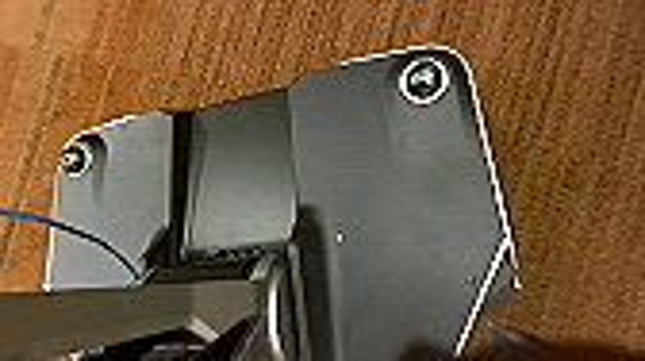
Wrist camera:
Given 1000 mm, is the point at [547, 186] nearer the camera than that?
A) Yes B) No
A
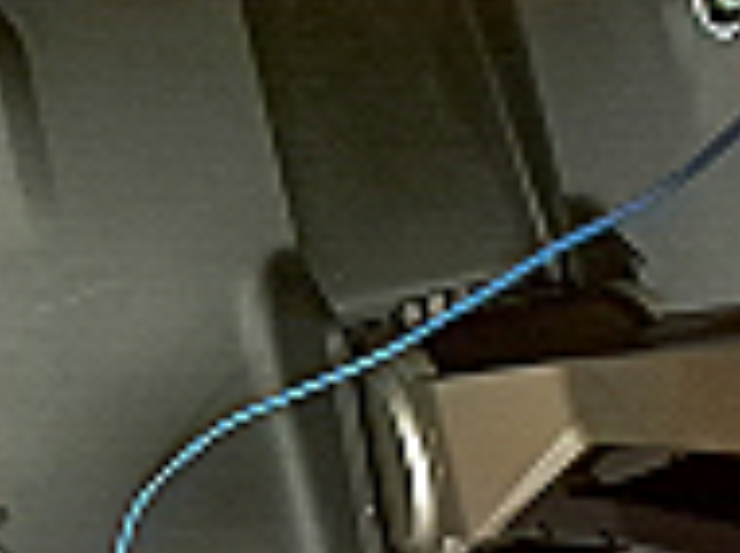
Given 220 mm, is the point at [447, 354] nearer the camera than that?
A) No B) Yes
A
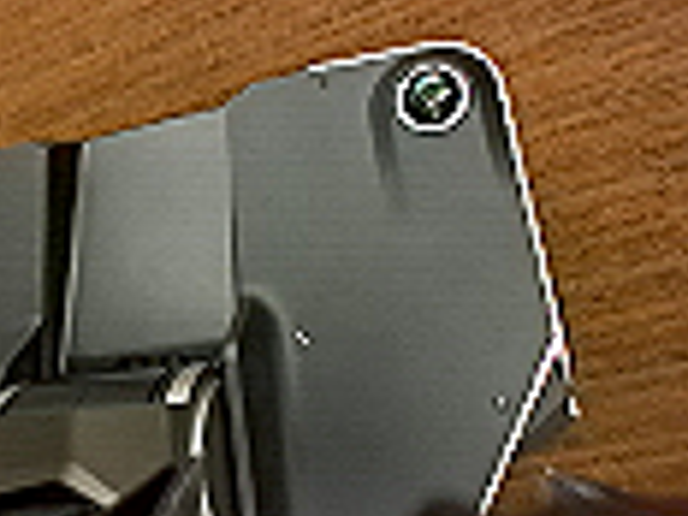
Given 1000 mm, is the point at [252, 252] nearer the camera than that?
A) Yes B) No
A
